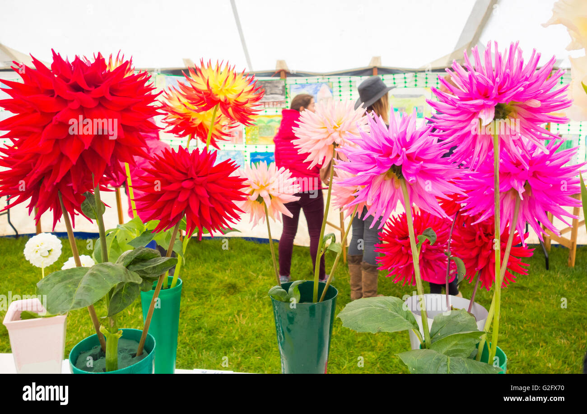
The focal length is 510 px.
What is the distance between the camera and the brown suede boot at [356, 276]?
3.92 m.
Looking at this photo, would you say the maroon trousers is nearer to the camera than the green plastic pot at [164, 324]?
No.
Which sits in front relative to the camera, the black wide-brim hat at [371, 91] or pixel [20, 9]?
The black wide-brim hat at [371, 91].
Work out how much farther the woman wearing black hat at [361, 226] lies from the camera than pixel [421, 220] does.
2.13 m.
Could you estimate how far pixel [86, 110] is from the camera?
1.32 m.
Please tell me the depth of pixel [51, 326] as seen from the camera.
1.61 m.
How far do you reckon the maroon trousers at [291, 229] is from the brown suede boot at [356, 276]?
0.65 m.
